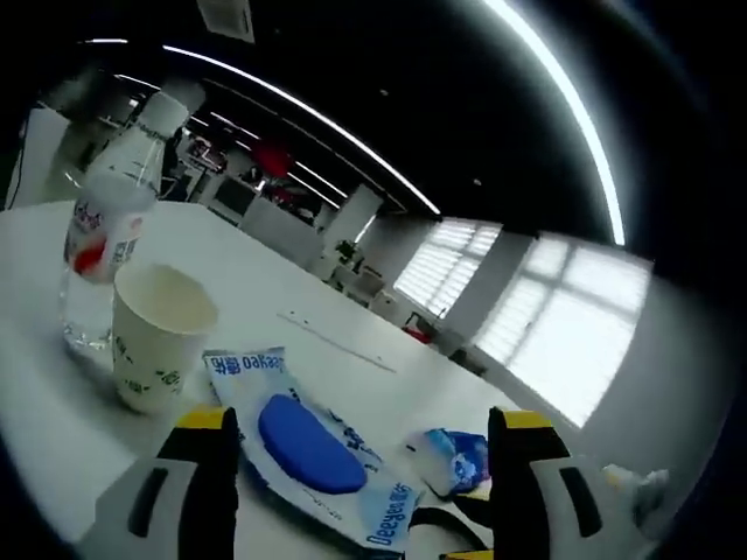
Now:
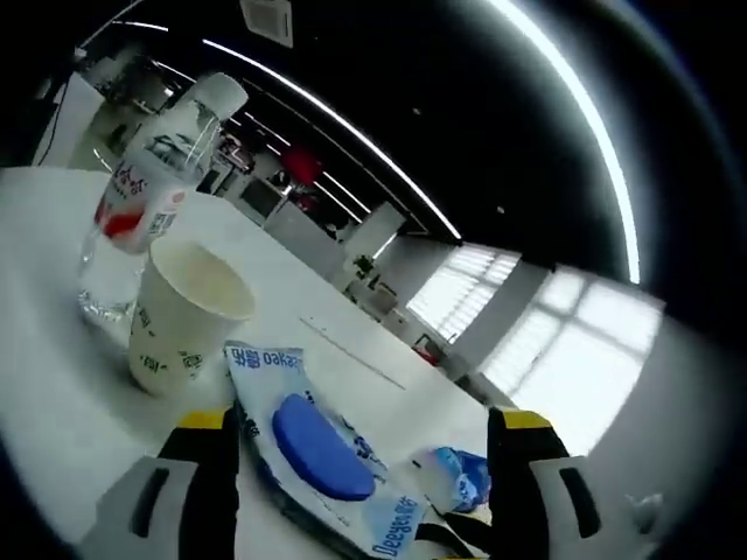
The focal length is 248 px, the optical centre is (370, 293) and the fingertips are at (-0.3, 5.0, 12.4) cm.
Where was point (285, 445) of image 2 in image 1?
[272, 445]
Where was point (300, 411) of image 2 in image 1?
[285, 410]
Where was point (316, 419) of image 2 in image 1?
[303, 416]
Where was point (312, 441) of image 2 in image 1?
[299, 439]
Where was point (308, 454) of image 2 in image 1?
[296, 452]
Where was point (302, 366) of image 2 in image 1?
[284, 365]
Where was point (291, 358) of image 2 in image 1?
[271, 359]
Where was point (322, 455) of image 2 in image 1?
[310, 451]
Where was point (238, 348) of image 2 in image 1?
[217, 356]
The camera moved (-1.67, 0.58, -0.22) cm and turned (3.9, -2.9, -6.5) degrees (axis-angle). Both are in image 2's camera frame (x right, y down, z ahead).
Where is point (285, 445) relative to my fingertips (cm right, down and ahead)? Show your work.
In image 1: (272, 445)
Lens distortion: too large to triangulate
Estimated depth ≈ 14.0 cm
Right of the camera ≈ -5.9 cm
Down from the camera ≈ 10.4 cm
Offset = (right, down, depth) − fingertips = (-5.9, 10.4, 14.0) − (-0.3, 5.0, 12.4) = (-5.6, 5.4, 1.6) cm
Between the fingers? no
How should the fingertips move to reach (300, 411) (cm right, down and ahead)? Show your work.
In image 1: (285, 410)
Lens distortion: too large to triangulate
Estimated depth ≈ 18.9 cm
Right of the camera ≈ -6.0 cm
Down from the camera ≈ 10.0 cm
Offset = (right, down, depth) − fingertips = (-6.0, 10.0, 18.9) − (-0.3, 5.0, 12.4) = (-5.7, 5.0, 6.5) cm
Between the fingers? no
